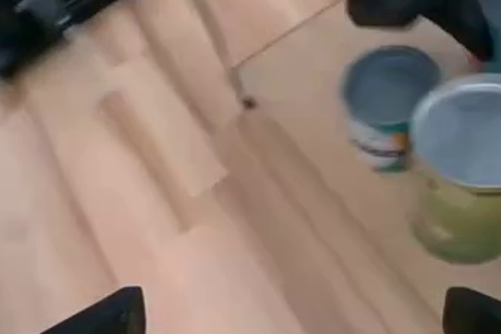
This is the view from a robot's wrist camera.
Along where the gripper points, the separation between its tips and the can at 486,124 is 150 mm.
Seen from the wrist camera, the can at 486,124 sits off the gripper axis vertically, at 15 mm up.
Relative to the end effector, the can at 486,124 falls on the right.
